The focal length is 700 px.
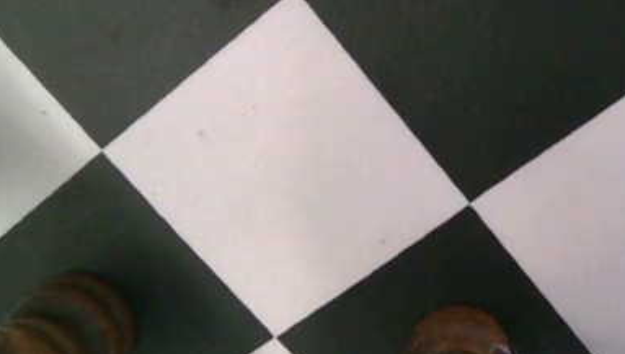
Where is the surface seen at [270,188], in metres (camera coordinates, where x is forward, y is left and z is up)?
(0.102, 0.005, -0.002)

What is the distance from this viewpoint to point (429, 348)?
9.5cm

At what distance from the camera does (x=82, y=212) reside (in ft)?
0.36

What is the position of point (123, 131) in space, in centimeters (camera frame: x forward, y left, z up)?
(10.5, 2.6, 0.6)

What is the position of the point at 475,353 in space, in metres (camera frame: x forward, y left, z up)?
(0.092, -0.022, -0.024)

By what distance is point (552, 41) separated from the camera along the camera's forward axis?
0.09 m

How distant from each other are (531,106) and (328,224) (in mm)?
33

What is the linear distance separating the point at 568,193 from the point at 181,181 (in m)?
0.06

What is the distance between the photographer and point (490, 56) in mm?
89

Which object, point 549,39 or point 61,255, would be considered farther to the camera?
point 61,255

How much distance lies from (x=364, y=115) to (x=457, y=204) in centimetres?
1.8

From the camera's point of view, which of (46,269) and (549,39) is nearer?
(549,39)

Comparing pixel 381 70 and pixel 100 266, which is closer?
pixel 381 70

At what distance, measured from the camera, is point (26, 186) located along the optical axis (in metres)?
0.11

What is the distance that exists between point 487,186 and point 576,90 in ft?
0.06

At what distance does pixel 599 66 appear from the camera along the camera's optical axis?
3.35 inches

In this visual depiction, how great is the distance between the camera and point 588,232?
93 mm

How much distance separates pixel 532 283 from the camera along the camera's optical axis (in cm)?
9.7

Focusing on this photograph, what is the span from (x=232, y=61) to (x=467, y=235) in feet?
0.13

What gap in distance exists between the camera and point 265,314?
0.360ft
